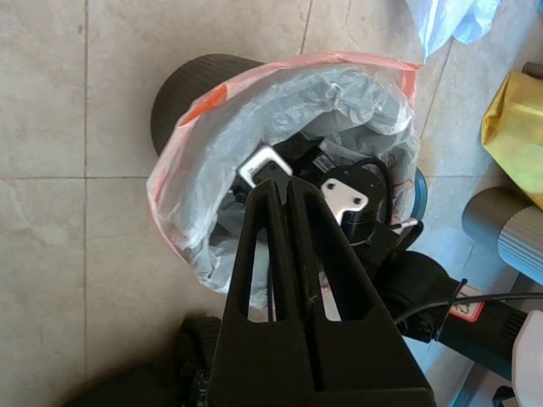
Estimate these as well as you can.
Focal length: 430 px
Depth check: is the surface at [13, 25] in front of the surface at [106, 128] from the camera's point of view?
yes
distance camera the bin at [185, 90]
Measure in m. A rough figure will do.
0.51 m
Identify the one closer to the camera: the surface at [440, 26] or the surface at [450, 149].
the surface at [440, 26]
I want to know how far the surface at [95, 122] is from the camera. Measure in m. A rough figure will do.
0.56 m
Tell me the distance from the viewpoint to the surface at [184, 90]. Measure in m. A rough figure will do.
0.52 m
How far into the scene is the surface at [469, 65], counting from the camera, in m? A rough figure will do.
0.82 m
